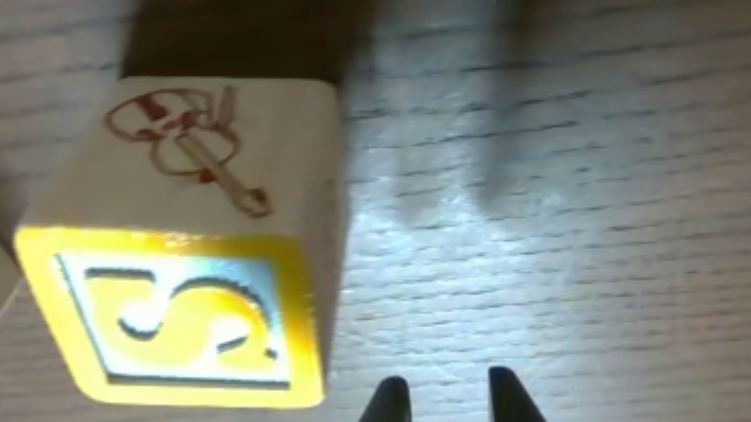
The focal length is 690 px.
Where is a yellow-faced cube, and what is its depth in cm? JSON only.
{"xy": [179, 232], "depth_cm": 6.9}
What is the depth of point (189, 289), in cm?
7.3
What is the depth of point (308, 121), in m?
0.08
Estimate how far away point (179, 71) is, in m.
0.09
